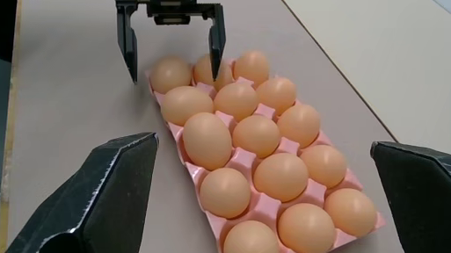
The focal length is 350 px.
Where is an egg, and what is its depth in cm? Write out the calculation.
Pixel: (250, 249)
Edge pixels: (222, 250), (279, 250)
Apparent span = 279 - 222 = 57 px
Actual span ≈ 3.8 cm
Distance from the camera = focal length × actual span / apparent span = 350 × 3.8 / 57 = 23.3 cm
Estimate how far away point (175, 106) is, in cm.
30.2
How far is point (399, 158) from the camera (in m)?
0.088
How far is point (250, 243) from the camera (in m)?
0.231
